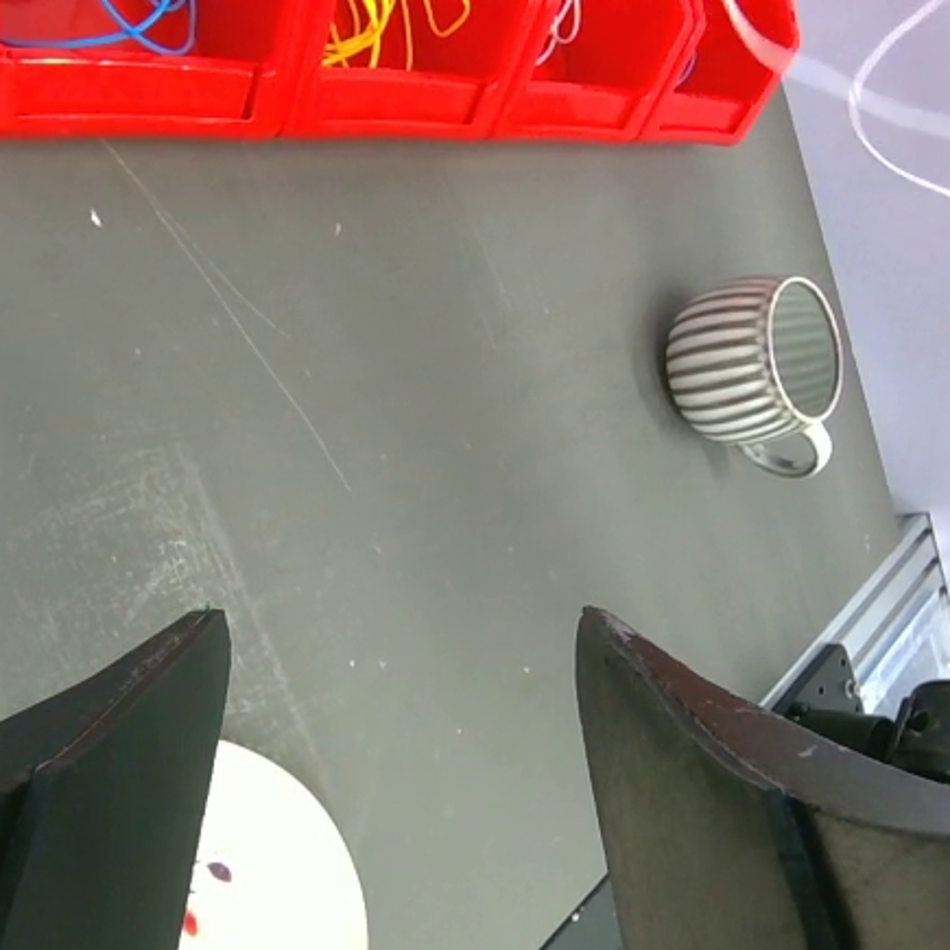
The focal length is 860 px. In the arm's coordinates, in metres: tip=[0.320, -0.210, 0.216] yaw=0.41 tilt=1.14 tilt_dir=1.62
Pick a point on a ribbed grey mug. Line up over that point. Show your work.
Ribbed grey mug: at (756, 343)
Where the gripper would land: (67, 639)
Error right in the picture ≈ 0.347 m
Error up in the picture ≈ 0.164 m
Picture right, in the arm's axes = (cos(yaw), sin(yaw)) = (cos(0.41), sin(0.41)) = (0.917, 0.399)
Picture up, in the arm's axes = (-sin(yaw), cos(yaw)) = (-0.399, 0.917)
Move = error right × picture right + error up × picture up = 0.347 × (0.917, 0.399) + 0.164 × (-0.399, 0.917) = (0.253, 0.289) m
New position = tip + move = (0.320, -0.210) + (0.253, 0.289) = (0.573, 0.079) m
Distance to move = √(0.253² + 0.289²) = 0.384 m
Lined up before moving (within 0.02 m)? 0.384 ≥ 0.02, so no
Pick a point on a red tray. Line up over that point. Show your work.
Red tray: at (221, 92)
Where the gripper would land: (67, 639)
Error right in the picture ≈ 0.030 m
Error up in the picture ≈ 0.200 m
Picture right, in the arm's axes = (cos(yaw), sin(yaw)) = (cos(0.41), sin(0.41)) = (0.917, 0.399)
Picture up, in the arm's axes = (-sin(yaw), cos(yaw)) = (-0.399, 0.917)
Move = error right × picture right + error up × picture up = 0.030 × (0.917, 0.399) + 0.200 × (-0.399, 0.917) = (-0.052, 0.195) m
New position = tip + move = (0.320, -0.210) + (-0.052, 0.195) = (0.268, -0.015) m
Distance to move = √((-0.052)² + 0.195²) = 0.202 m
Lined up before moving (within 0.02 m)? 0.202 ≥ 0.02, so no
